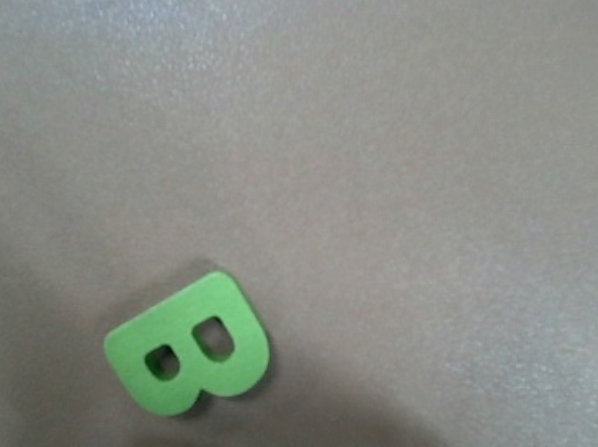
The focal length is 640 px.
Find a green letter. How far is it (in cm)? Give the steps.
Location: (164, 330)
Opposite edges: (128, 391), (253, 317)
Size in pixels = sqrt((253 - 128)^2 + (391 - 317)^2) = 145 px
True size: about 3.0 cm
Distance = focal length * true size / size in pixels = 640 * 3.0 / 145 = 13.2 cm
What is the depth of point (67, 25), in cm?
12.9
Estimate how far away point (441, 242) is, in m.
0.133
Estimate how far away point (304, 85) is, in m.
0.129
